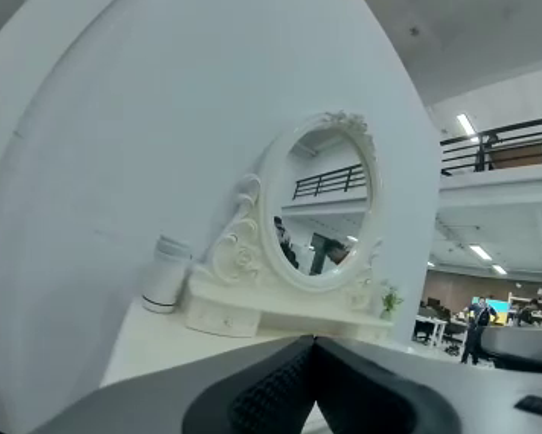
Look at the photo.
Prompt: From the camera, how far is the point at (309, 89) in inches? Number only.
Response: 33.2

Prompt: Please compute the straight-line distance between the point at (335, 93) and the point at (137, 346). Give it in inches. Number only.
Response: 41.9

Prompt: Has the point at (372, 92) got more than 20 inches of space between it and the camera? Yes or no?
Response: Yes.

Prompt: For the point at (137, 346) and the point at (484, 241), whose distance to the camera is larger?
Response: point at (484, 241)

